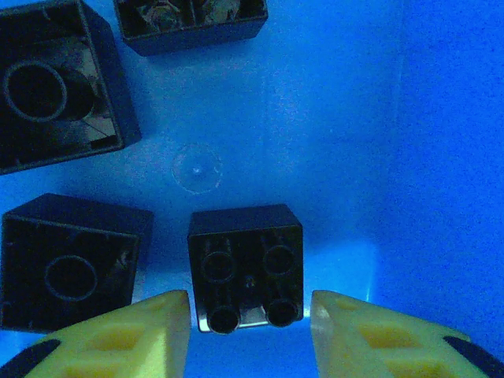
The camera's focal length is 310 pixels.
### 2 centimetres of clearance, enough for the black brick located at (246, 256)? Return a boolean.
false

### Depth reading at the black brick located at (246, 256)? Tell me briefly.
About 8.8 centimetres.

